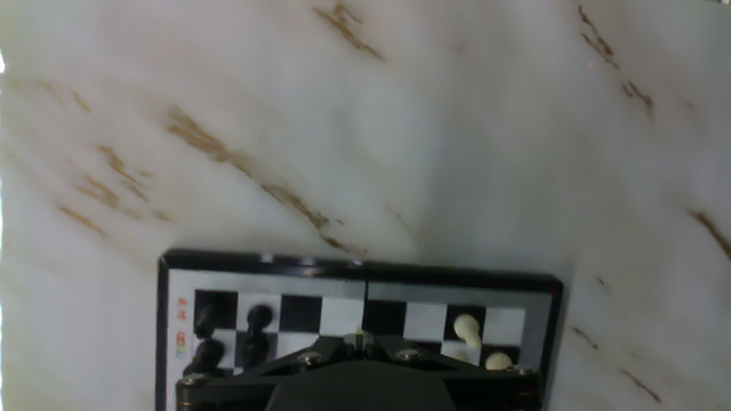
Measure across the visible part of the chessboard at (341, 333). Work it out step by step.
Real size ~ 21.4 cm
Endpoints: (157, 330), (554, 338)
Size in the image = sqrt((554 - 157)**2 + (338 - 330)**2) = 397 px
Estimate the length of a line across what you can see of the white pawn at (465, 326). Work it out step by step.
Real size ~ 1.7 cm
Endpoints: (457, 319), (481, 341)
Size in the image = sqrt((481 - 457)**2 + (341 - 319)**2) = 33 px
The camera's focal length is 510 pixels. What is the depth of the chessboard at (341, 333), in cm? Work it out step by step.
Distance = focal length * real size / size in the image = 510 * 21.4 / 397 = 27.5 cm
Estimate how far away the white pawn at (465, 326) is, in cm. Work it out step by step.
Distance = focal length * real size / size in the image = 510 * 1.7 / 33 = 26.3 cm
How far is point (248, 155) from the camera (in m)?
0.269
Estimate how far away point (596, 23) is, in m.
0.267
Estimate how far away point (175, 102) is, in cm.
26.1
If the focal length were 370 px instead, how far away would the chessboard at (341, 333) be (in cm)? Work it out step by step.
Distance = focal length * real size / size in the image = 370 * 21.4 / 397 = 19.9 cm
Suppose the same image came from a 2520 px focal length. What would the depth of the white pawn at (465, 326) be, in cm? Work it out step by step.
Distance = focal length * real size / size in the image = 2520 * 1.7 / 33 = 129.8 cm
